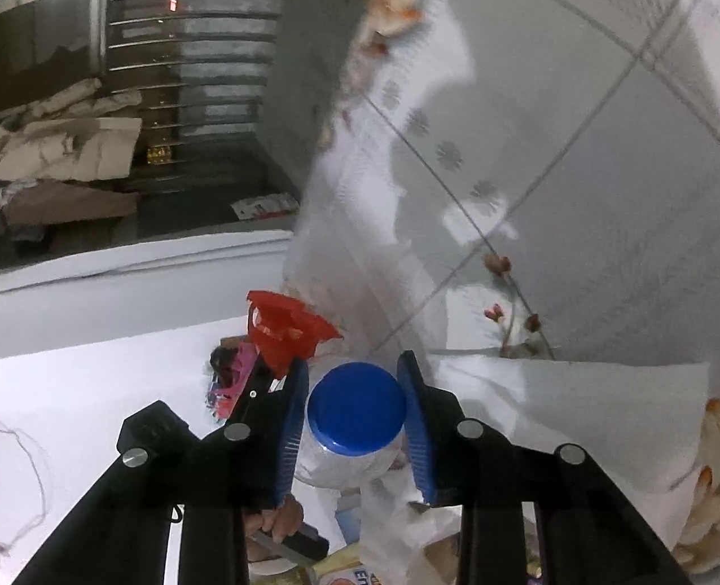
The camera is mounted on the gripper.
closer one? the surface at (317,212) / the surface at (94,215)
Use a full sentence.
Comparing the surface at (317,212) with the surface at (94,215), the nearer to the camera is the surface at (317,212).

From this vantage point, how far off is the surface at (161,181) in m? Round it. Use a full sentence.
The z-distance from the camera to the surface at (161,181) is 2.0 metres.

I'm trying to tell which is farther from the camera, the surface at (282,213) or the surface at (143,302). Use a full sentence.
Of the surface at (282,213) and the surface at (143,302), the one sitting further away is the surface at (282,213).

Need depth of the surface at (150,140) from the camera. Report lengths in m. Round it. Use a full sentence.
From the viewpoint of this photo, the surface at (150,140) is 1.8 metres away.

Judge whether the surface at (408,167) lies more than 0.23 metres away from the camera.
No

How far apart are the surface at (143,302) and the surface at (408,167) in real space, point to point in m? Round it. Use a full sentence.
The surface at (143,302) and the surface at (408,167) are 1.3 metres apart.

